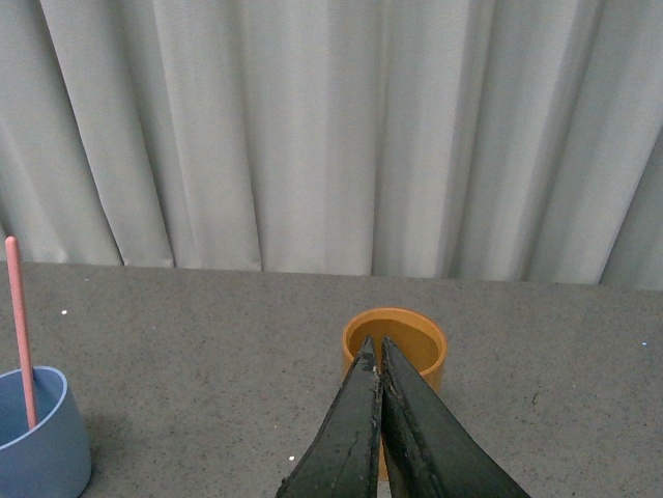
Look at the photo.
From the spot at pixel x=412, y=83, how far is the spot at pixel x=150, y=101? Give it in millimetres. 345
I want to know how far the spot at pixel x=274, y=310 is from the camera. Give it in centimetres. 56.3
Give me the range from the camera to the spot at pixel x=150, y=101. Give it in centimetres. 54.7
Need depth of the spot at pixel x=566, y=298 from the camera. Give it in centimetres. 58.6
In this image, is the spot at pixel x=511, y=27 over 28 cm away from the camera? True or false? true
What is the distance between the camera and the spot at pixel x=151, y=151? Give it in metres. 0.585
